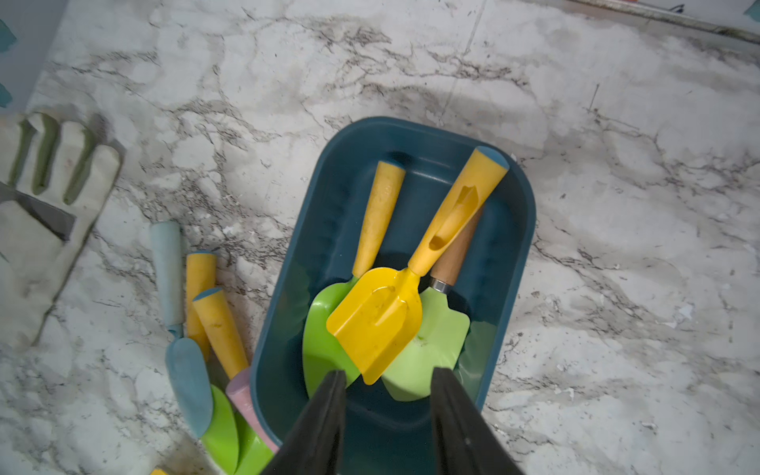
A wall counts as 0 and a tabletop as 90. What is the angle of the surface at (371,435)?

8 deg

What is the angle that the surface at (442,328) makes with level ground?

5 deg

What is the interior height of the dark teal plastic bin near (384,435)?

6 cm

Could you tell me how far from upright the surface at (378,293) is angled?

83 deg

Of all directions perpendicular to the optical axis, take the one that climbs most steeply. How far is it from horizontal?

10 deg

